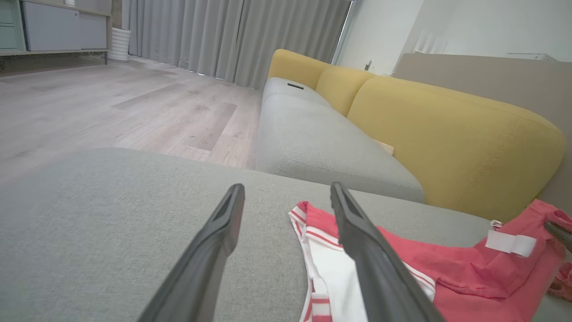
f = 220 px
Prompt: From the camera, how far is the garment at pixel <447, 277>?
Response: 0.27m

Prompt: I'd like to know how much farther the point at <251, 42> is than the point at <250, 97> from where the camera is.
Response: 0.44m

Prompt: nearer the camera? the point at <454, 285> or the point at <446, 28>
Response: The point at <454, 285>

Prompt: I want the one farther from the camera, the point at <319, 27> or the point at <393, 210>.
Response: The point at <319, 27>

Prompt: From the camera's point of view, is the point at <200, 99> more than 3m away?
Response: No

